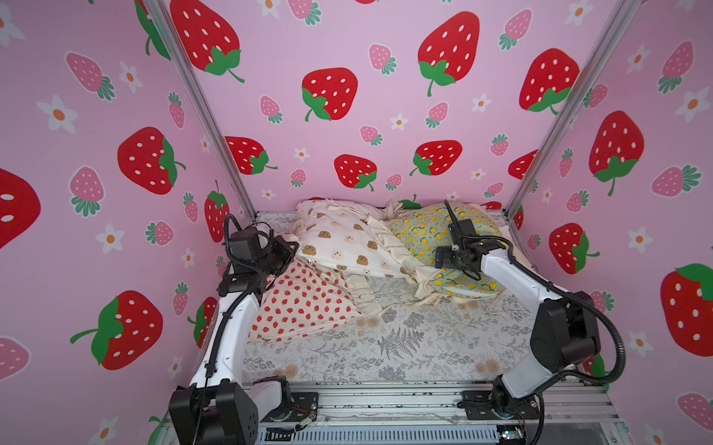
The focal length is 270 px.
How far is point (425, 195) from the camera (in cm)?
123.4
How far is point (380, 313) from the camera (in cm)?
93.1
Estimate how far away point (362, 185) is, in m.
1.194
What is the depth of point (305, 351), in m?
0.858
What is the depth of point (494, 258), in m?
0.612
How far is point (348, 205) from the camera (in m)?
1.057
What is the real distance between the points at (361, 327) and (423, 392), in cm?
26.4
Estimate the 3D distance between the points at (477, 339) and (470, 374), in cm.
11.5
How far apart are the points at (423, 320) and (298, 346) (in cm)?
41.9
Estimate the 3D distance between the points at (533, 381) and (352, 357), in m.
0.488
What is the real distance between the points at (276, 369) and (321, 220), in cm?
49.8
